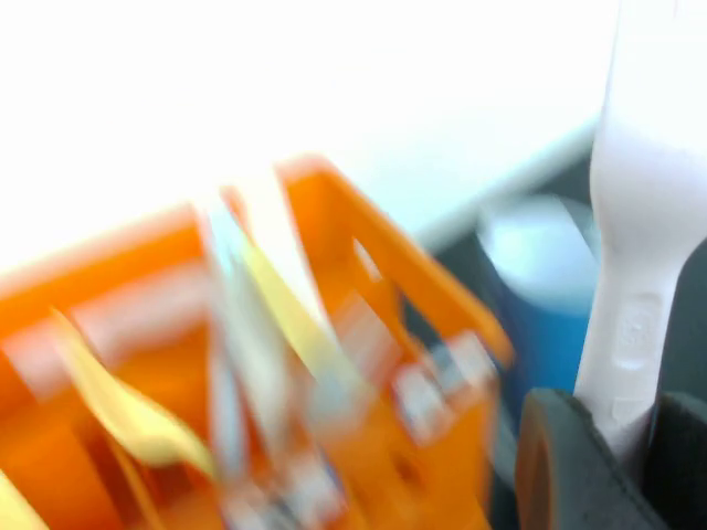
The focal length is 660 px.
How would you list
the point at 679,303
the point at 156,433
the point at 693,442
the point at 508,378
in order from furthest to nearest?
the point at 679,303
the point at 508,378
the point at 156,433
the point at 693,442

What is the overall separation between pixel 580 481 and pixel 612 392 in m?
0.04

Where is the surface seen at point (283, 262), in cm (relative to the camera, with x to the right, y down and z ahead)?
(-2.7, -0.5, 26.9)

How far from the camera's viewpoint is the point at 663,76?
0.10 m

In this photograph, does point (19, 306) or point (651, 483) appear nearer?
point (651, 483)

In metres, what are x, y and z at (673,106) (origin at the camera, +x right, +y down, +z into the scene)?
(0.047, -0.025, 0.098)

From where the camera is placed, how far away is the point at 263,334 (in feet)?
0.83

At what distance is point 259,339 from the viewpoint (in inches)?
9.97

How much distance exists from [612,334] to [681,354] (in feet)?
1.30

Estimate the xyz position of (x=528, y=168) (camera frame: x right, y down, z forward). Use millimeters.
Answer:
(169, -100, 633)

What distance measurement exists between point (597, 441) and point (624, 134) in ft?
0.15

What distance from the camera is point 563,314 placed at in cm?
29.7

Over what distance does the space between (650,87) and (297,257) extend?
189 millimetres

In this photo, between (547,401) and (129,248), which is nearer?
(547,401)

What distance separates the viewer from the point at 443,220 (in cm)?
59.5

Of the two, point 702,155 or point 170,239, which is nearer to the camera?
point 702,155

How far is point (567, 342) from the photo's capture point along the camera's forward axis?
306 millimetres

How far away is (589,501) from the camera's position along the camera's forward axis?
0.255 ft

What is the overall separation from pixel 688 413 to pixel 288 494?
148 millimetres

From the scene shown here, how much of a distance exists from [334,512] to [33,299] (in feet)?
0.52

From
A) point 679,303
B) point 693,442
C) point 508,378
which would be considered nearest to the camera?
point 693,442

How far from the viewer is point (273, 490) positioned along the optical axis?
22.0cm

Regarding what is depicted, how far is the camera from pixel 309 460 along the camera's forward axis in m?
0.23
